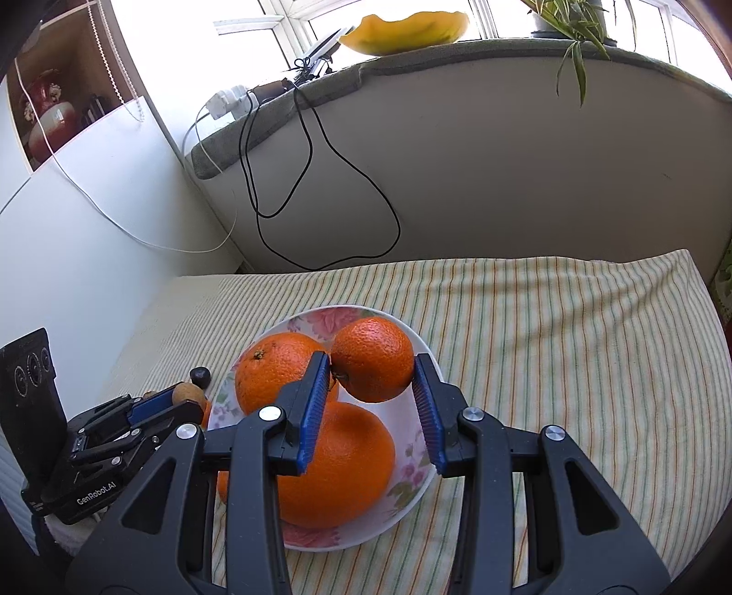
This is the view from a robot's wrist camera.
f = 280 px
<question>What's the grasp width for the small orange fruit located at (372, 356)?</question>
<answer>1.3 inches.</answer>
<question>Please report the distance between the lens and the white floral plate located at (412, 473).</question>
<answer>4.9 inches.</answer>
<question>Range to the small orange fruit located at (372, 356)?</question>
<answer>4.2 inches.</answer>
